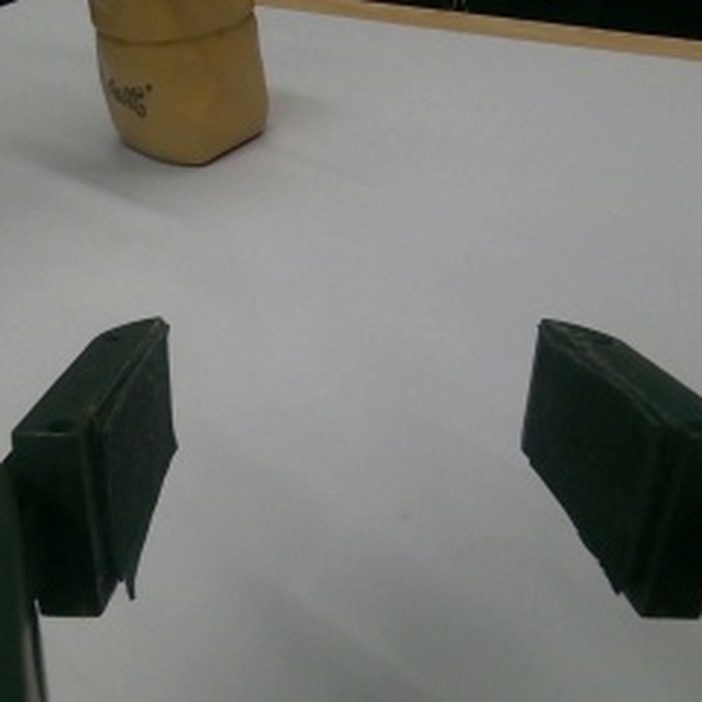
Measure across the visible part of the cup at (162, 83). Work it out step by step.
Real span ≈ 7.5 cm
Endpoints: (103, 83), (264, 83)
Apparent span = 264 − 103 = 161 px
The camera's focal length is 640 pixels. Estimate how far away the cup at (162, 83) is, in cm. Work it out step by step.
Depth = focal length × real span / apparent span = 640 × 7.5 / 161 = 29.8 cm
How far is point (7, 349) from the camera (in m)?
0.22
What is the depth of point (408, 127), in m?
0.32
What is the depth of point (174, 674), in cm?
13.8
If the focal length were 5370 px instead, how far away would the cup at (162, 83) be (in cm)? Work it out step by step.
Depth = focal length × real span / apparent span = 5370 × 7.5 / 161 = 250.2 cm
